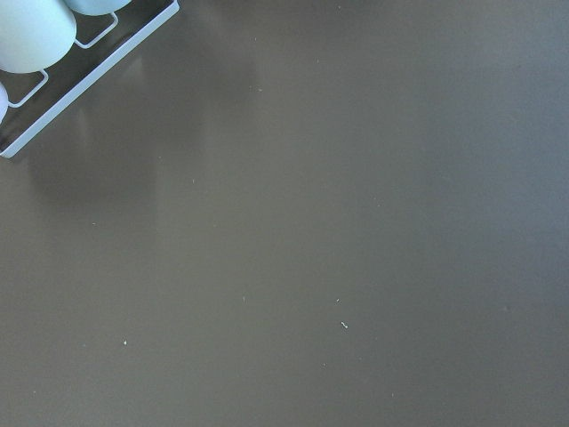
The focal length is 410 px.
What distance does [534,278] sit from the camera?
0.401m

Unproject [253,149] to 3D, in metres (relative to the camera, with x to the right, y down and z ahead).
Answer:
(-0.030, -0.065, 0.406)

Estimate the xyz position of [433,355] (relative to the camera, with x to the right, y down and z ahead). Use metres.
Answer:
(0.141, 0.133, 0.393)

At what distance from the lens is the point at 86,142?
0.403 m

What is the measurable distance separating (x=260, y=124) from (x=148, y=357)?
24.7cm

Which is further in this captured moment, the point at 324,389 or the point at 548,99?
the point at 548,99

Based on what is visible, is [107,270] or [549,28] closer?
[107,270]

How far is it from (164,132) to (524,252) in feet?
1.212

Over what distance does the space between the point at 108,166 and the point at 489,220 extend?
0.375 meters

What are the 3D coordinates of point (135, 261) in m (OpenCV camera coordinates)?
(-0.143, 0.043, 0.395)

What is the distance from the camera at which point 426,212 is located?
40.4 centimetres

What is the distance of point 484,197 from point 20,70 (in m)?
0.418

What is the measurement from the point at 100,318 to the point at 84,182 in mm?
131

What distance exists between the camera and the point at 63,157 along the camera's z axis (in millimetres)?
402

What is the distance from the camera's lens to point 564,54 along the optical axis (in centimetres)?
42.0

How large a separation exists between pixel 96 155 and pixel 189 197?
10.0 cm

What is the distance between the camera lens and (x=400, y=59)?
1.364ft

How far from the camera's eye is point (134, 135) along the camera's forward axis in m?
0.405

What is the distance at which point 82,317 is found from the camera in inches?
15.35

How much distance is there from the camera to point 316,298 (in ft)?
1.297
